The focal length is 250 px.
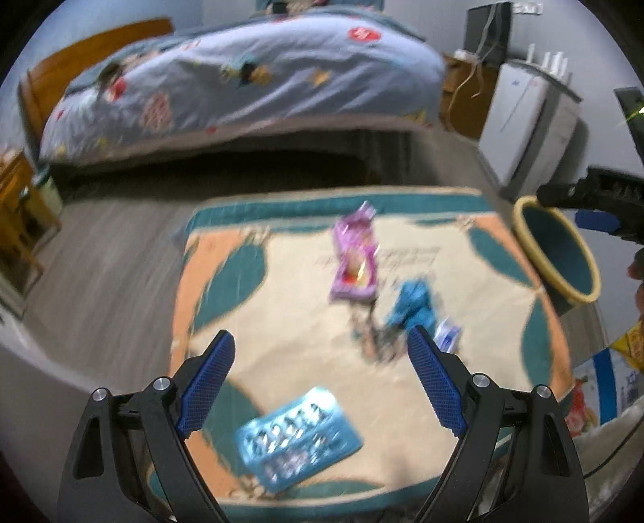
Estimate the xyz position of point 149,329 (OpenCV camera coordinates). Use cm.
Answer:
(-40.4, 14.8, 46.6)

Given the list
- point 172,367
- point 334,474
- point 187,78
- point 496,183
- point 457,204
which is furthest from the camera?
point 496,183

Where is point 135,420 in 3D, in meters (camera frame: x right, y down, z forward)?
(-0.061, 0.051, 0.052)

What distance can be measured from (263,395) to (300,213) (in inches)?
9.44

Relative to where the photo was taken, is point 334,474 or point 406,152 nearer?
point 334,474

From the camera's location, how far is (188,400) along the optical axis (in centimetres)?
6.5

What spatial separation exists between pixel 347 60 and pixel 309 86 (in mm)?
110

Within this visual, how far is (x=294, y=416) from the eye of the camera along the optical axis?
190mm

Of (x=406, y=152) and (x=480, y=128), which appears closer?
(x=406, y=152)

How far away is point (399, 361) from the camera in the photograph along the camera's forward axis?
23.1 cm

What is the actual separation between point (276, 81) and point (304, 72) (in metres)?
0.075

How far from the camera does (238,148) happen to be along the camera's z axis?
65.4 cm

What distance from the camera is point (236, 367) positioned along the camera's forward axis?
0.719 feet

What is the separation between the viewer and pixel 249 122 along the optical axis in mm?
537

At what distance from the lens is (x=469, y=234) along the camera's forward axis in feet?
1.109

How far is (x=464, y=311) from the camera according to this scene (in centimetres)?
26.2

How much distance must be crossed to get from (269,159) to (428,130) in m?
0.624

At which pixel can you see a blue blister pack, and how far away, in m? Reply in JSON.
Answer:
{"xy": [298, 436], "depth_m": 0.177}
